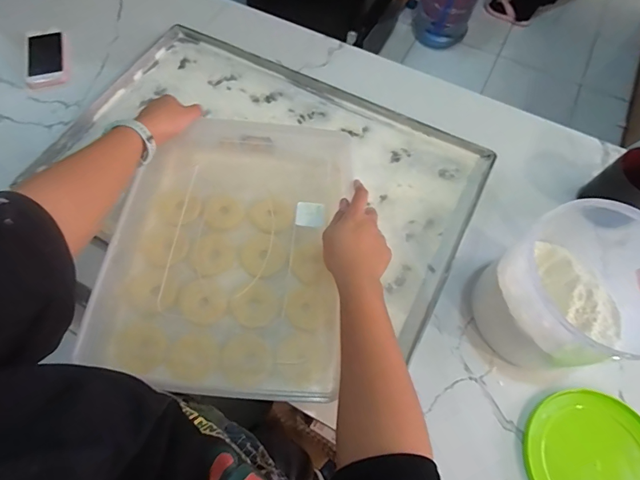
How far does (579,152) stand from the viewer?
632mm

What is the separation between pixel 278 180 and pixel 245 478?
1.300 ft

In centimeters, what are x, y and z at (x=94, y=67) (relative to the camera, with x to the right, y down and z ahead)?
(-40.6, -31.0, 67.5)

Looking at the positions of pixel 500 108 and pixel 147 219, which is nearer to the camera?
pixel 147 219

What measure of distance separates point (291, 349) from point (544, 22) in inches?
84.95

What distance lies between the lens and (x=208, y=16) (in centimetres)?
73.9

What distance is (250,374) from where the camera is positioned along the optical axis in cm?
43.2

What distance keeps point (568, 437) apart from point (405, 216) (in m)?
0.33

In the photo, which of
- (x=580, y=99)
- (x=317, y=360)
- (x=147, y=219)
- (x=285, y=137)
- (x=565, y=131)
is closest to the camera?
(x=317, y=360)

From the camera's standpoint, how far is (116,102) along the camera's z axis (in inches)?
25.18

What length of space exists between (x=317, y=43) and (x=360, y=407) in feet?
2.09

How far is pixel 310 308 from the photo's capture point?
0.48 metres

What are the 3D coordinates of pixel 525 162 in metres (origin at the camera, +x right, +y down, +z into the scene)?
(0.328, -0.124, 0.630)

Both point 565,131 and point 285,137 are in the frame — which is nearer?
point 285,137

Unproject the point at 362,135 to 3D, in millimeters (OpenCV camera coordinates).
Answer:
(70, -171, 636)

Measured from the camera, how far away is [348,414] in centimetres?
33.3

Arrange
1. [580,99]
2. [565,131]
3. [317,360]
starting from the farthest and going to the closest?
1. [580,99]
2. [565,131]
3. [317,360]

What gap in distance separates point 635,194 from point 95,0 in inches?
38.49

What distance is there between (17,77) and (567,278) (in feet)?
2.97

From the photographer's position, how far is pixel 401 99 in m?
0.68

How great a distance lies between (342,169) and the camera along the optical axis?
0.55 meters

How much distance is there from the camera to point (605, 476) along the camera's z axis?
449mm

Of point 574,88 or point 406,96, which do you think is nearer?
point 406,96
